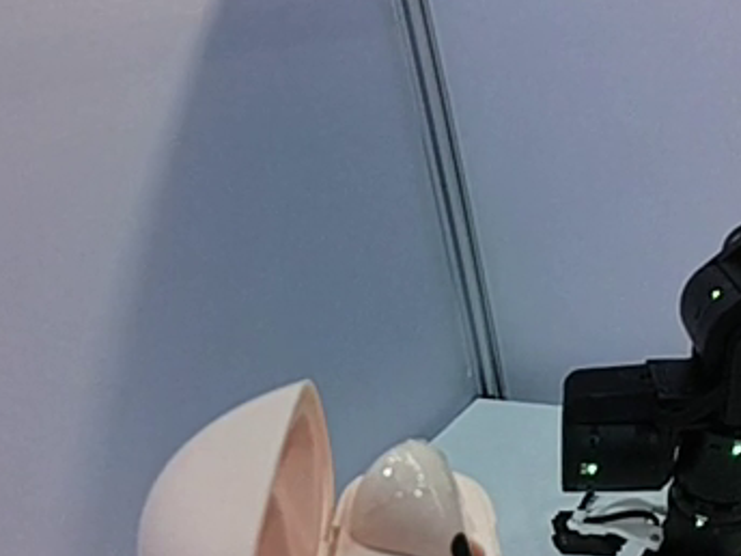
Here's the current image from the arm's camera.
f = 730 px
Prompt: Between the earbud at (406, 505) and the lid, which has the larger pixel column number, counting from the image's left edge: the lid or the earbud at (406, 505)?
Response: the earbud

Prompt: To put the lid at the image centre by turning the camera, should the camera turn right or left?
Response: left

